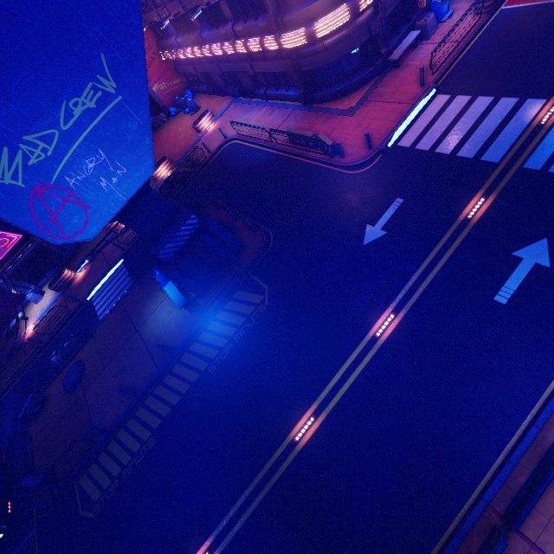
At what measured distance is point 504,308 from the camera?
954 cm

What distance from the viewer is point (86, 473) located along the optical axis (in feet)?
48.0

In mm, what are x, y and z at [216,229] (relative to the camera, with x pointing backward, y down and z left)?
(-14906, -2539, 3237)

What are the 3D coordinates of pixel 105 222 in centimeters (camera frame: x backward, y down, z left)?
(-927, -184, 575)

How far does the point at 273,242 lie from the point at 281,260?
142cm

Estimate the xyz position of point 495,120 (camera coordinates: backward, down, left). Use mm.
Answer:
(-12969, -7315, -10233)

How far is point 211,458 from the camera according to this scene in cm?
1189

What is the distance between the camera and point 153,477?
12.7 metres

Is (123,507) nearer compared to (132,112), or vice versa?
(132,112)

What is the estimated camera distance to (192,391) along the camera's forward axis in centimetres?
1390

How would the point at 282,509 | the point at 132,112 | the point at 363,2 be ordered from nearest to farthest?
the point at 132,112
the point at 282,509
the point at 363,2

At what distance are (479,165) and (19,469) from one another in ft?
100

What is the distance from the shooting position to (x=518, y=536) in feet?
23.2

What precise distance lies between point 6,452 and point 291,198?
2525 centimetres

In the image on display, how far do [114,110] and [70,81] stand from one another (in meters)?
1.09

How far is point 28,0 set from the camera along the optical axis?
6.23 m

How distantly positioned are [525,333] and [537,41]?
15376 millimetres

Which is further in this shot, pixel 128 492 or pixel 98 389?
pixel 98 389

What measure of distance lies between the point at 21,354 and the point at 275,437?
24720 millimetres

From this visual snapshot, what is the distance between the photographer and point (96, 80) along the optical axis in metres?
7.54

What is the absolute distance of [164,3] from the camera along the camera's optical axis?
22875 millimetres

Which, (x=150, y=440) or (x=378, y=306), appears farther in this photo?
(x=150, y=440)

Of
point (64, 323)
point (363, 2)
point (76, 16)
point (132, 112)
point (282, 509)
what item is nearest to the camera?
point (76, 16)
